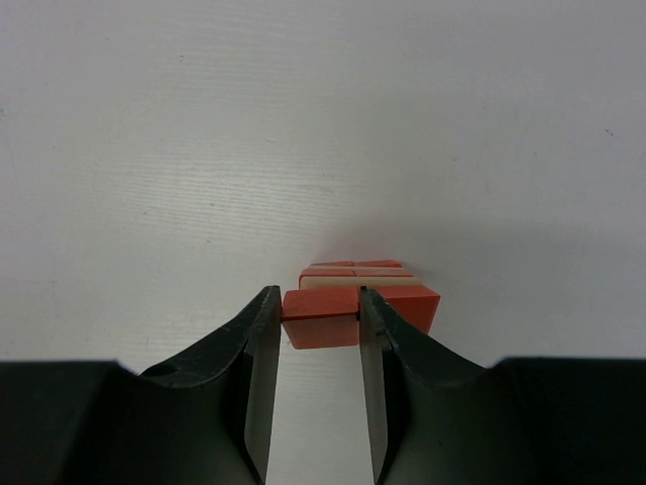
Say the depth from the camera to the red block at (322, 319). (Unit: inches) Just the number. 5.9
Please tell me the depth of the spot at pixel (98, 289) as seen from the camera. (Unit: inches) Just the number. 11.1
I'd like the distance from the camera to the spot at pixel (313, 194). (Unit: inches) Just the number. 10.8
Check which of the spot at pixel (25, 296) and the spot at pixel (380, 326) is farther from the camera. spot at pixel (25, 296)
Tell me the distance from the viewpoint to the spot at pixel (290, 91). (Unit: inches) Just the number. 10.8
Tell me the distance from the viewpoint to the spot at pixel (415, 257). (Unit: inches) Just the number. 10.8
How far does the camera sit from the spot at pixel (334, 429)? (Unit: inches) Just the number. 11.1
